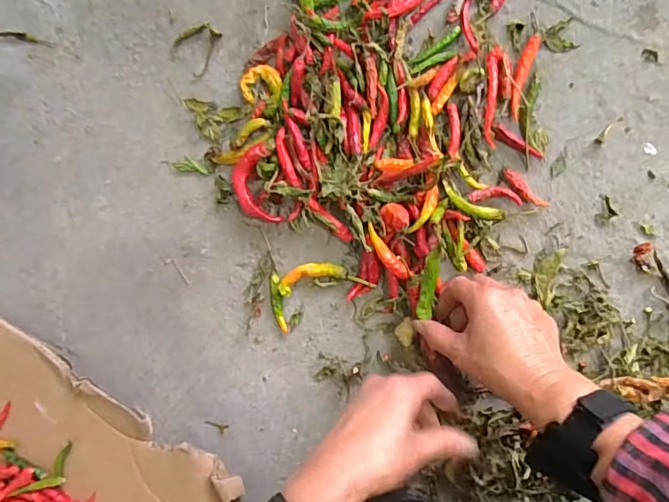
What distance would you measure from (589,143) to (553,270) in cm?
12.7

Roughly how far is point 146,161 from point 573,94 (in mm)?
442

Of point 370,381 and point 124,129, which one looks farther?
point 124,129

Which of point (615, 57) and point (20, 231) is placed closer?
point (615, 57)

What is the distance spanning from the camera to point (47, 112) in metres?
0.554

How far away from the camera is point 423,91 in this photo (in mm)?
479

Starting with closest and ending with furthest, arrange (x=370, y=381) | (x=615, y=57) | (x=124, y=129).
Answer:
(x=370, y=381) → (x=615, y=57) → (x=124, y=129)

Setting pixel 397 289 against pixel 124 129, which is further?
pixel 124 129

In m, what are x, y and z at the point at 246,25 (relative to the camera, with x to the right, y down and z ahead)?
(-0.092, -0.237, 0.522)

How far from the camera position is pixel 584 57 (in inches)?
18.68

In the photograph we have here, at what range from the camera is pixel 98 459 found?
0.533 meters

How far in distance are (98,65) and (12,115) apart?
4.46 inches

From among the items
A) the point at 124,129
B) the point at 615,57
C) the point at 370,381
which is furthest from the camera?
the point at 124,129

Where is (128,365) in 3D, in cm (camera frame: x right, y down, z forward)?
(-22.8, 12.7, 55.0)

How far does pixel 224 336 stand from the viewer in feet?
1.757

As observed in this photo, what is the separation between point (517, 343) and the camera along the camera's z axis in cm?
38.2

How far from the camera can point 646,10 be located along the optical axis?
1.533ft

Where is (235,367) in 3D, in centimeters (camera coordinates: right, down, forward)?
(-10.6, 12.5, 53.3)

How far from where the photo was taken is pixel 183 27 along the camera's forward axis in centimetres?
53.0

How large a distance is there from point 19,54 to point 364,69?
39.2cm

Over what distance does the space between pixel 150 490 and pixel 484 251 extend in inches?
16.82

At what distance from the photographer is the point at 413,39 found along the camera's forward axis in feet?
1.631

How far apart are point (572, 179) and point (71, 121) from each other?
21.01 inches
